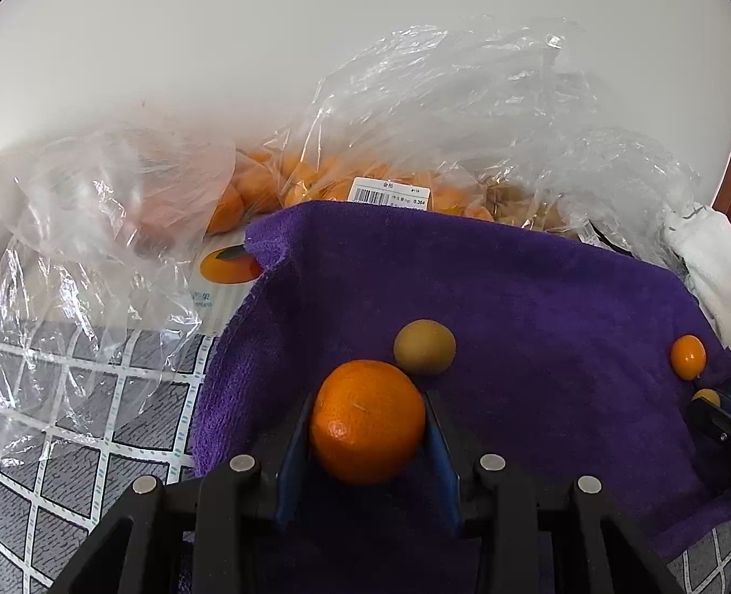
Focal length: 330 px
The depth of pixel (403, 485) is 11.3cm.
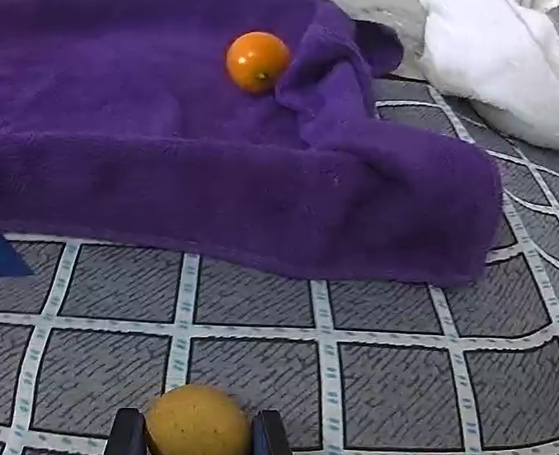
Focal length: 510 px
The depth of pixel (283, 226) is 16.4cm.
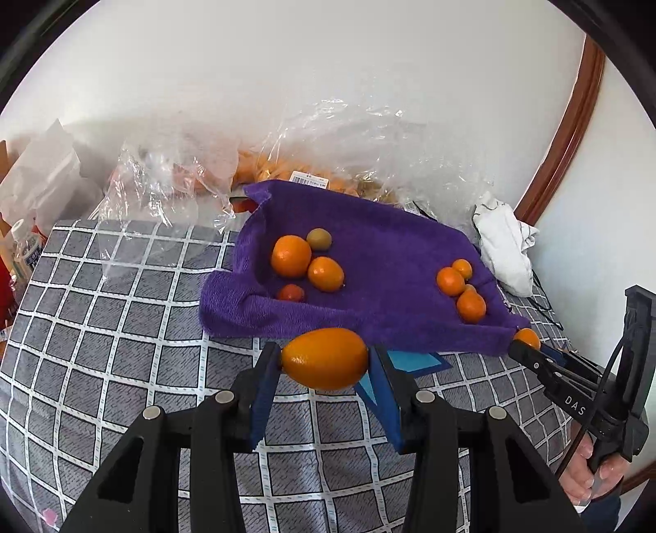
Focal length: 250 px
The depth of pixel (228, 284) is 17.6cm.
